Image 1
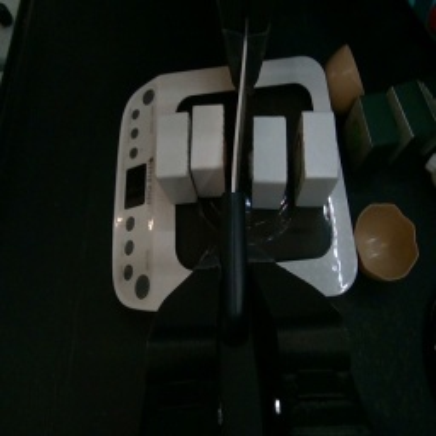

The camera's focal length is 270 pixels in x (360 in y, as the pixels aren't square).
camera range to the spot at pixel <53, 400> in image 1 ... 193 mm
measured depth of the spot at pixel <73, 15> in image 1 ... 298 mm
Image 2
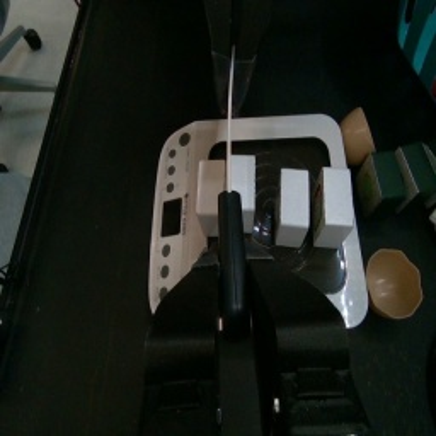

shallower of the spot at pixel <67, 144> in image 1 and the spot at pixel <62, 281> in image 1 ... the spot at pixel <62, 281> in image 1
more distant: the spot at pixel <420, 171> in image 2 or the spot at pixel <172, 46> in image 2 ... the spot at pixel <172, 46> in image 2
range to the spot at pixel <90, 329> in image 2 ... 250 mm
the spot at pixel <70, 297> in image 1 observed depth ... 213 mm
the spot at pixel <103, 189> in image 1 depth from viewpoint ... 235 mm
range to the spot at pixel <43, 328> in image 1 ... 208 mm
